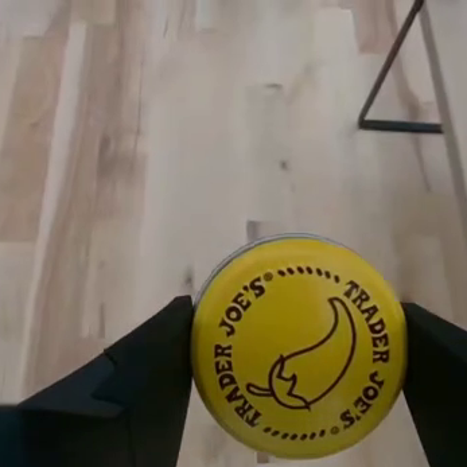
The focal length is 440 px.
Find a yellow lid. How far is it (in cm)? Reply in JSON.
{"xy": [300, 330], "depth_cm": 9.3}
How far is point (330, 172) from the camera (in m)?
0.421
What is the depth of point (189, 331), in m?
0.091
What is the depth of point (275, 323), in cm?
9.3
